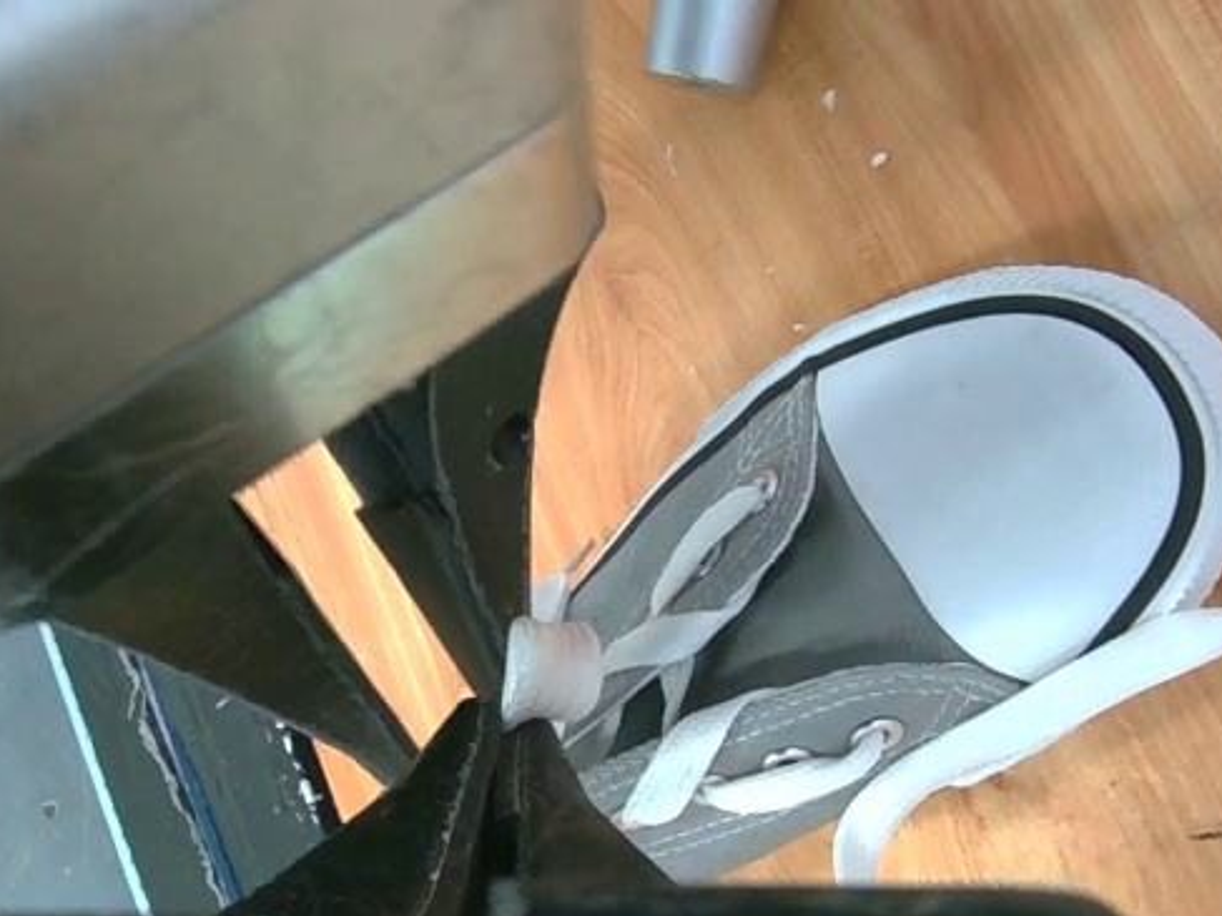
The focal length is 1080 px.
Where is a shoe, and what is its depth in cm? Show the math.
Pixel: (907, 570)
Edges: (778, 363), (1008, 763)
Size in pixels = √((1008 − 778)² + (763 − 363)²) = 461 px
True size ≈ 8.8 cm
Depth = focal length × true size ÷ size in pixels = 1080 × 8.8 ÷ 461 = 20.6 cm
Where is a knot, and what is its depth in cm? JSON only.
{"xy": [553, 651], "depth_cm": 14.1}
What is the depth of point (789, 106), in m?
0.23
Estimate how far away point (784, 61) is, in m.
0.23
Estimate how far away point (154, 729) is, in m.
0.41
